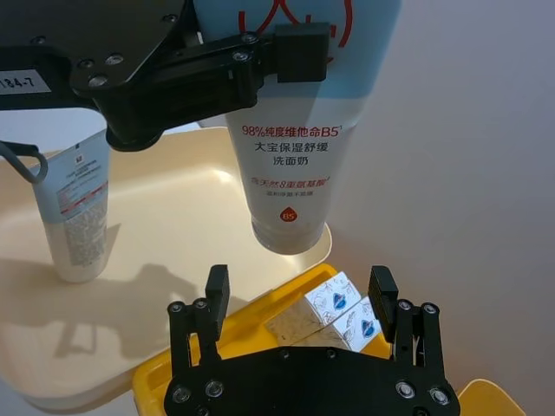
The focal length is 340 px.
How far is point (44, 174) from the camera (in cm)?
24.5
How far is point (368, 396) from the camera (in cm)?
9.2
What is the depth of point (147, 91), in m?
0.114
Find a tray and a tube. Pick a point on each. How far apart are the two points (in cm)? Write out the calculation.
Tray: pixel (74, 340), depth ≈ 33.0 cm
Tube: pixel (72, 194), depth ≈ 27.3 cm
Difference across the image ≈ 14.4 cm
Depth difference = 33.0 - 27.3 = 5.7 cm
Distance = √(difference across the image² + depth difference²) = √(14.4² + 5.7²) = 15.5 cm
